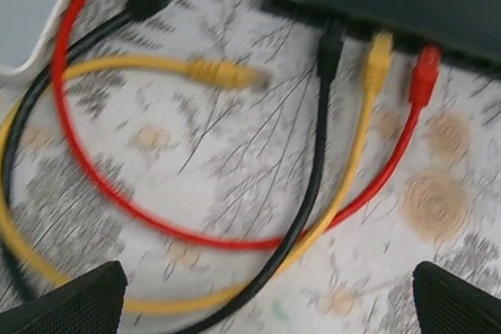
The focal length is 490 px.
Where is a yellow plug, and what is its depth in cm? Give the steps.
Pixel: (230, 76)
Opposite edges: (186, 70), (268, 79)
Size in the image = √((268 − 186)² + (79 − 70)²) = 82 px
Physical size ≈ 4.5 cm
Distance = focal length × physical size ÷ size in the image = 490 × 4.5 ÷ 82 = 26.9 cm
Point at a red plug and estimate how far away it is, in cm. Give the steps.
Pixel: (429, 59)
Opposite edges: (415, 107), (433, 46)
Size in the image = √((433 − 415)² + (107 − 46)²) = 64 px
Physical size ≈ 3.6 cm
Distance = focal length × physical size ÷ size in the image = 490 × 3.6 ÷ 64 = 27.6 cm
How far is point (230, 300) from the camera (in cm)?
24.7
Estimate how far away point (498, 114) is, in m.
0.292
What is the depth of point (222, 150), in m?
0.260
